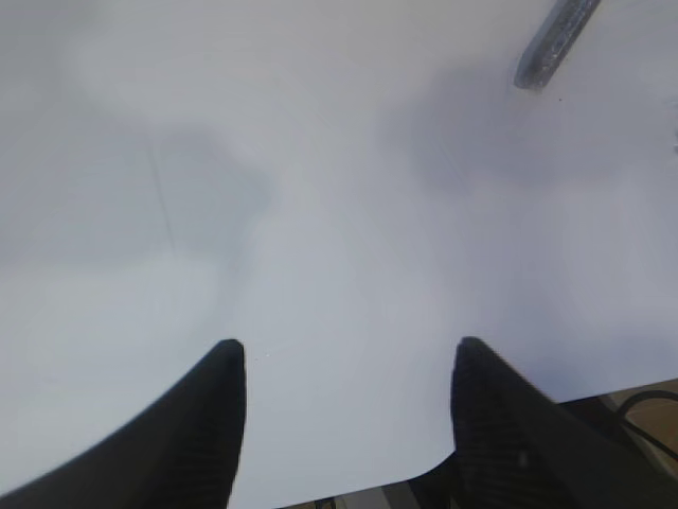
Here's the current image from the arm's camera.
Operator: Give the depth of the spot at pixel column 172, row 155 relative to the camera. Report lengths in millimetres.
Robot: The depth is 262 mm.
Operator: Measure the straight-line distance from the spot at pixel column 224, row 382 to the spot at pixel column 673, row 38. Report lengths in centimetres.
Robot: About 32 cm, straight-line.
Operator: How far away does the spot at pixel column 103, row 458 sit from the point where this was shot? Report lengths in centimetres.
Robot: Its depth is about 7 cm.
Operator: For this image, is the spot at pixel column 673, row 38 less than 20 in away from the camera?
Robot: yes
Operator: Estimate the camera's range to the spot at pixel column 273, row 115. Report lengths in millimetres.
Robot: The camera is 267 mm from the spot at pixel column 273, row 115.
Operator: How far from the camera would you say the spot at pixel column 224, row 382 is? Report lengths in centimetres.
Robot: Maybe 10 cm.
